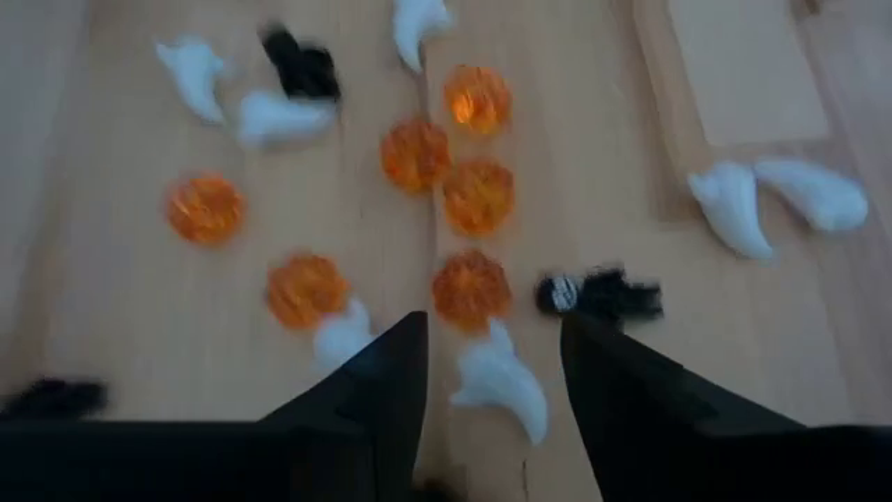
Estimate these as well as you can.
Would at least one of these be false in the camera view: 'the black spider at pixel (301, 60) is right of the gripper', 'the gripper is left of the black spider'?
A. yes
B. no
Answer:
A
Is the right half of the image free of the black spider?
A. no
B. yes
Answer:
B
